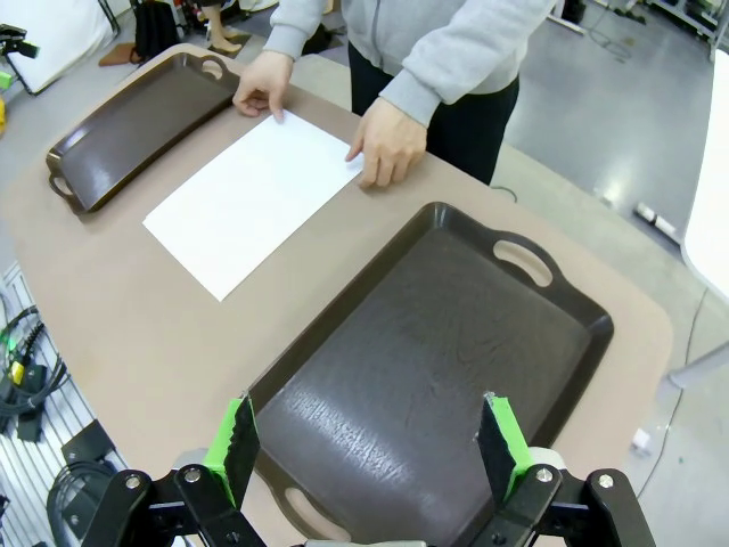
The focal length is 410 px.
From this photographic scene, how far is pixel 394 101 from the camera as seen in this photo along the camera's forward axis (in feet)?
1.67

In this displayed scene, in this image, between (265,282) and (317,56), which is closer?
(265,282)

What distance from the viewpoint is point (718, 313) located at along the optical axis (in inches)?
55.30

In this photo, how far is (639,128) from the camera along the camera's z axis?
1931 millimetres

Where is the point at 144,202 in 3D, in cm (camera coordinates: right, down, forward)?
(-35.9, -13.2, 58.7)

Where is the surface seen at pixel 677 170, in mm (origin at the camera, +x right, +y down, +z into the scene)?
(1746, -645, 1792)

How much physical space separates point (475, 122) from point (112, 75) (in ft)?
9.74

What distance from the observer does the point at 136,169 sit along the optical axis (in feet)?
1.95

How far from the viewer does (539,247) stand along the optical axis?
1.564 ft

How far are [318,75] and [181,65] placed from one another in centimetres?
153.8

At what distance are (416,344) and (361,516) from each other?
20.0cm

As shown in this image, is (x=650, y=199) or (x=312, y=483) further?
(x=650, y=199)

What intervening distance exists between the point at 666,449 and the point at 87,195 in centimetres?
189.8

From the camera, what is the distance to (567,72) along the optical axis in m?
2.15

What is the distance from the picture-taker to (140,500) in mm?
77

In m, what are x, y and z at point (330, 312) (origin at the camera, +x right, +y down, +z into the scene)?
(-0.041, 0.032, 0.462)

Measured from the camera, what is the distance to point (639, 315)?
18.50 inches

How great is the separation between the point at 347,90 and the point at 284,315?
1.88 meters

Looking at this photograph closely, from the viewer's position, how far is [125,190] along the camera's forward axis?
60.2 centimetres

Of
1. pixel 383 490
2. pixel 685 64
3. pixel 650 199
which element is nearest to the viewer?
pixel 383 490

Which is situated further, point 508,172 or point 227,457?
point 508,172

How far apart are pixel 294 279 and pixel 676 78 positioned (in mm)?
3407

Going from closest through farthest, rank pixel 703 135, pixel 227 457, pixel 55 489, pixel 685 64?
pixel 227 457 → pixel 55 489 → pixel 703 135 → pixel 685 64
